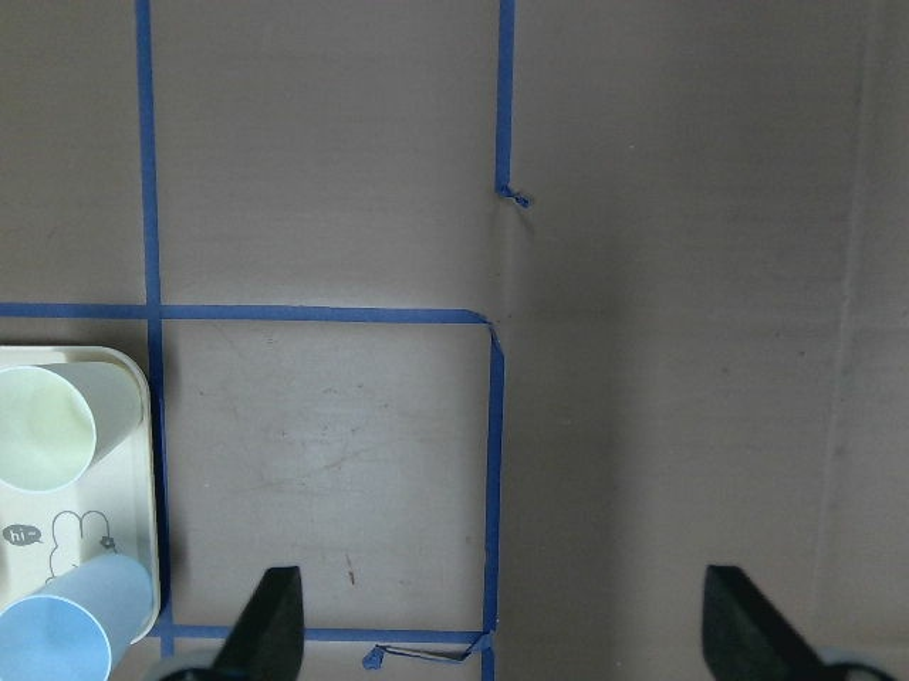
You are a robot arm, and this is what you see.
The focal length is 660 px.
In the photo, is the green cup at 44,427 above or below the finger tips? above
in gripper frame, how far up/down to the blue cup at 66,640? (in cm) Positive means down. 17.9
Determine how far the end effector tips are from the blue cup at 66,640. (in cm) 43.0
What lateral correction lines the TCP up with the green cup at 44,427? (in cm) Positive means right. -29.5
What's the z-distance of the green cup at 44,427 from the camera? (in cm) 44.6
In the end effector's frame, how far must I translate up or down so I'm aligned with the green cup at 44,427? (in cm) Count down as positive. 3.2
